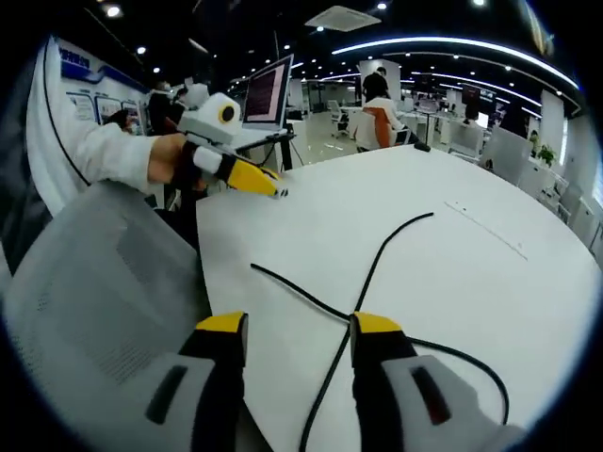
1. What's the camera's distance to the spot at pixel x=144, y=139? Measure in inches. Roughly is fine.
8 in
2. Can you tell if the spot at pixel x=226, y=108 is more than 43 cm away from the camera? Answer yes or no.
no
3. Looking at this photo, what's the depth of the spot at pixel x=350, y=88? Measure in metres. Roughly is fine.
4.72 m
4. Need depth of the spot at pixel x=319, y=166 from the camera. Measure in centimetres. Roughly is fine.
69 cm
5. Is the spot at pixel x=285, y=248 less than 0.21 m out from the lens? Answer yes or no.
no
